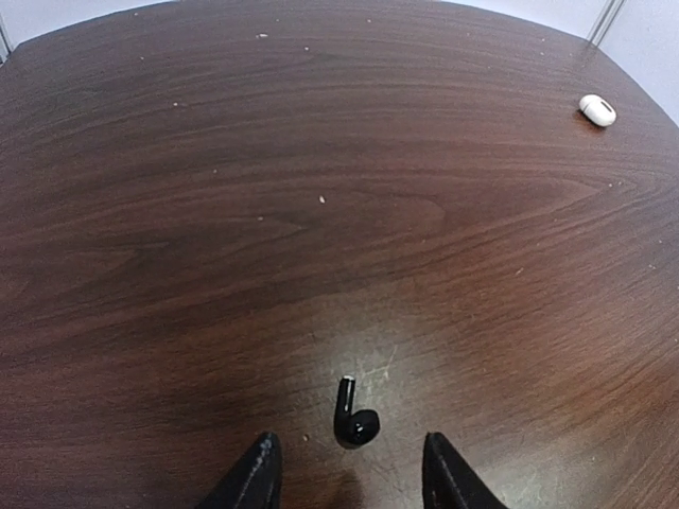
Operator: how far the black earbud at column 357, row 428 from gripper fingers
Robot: Around 0.047 m to the black earbud at column 357, row 428.
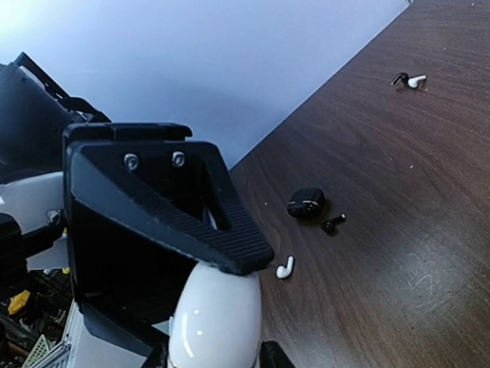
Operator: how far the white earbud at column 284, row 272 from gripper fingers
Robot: Around 0.308 m to the white earbud at column 284, row 272.
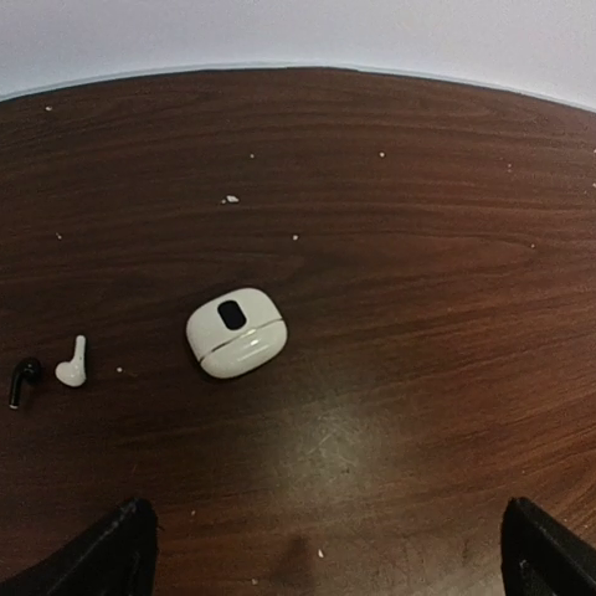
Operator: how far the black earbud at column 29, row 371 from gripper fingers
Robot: Around 0.198 m to the black earbud at column 29, row 371.
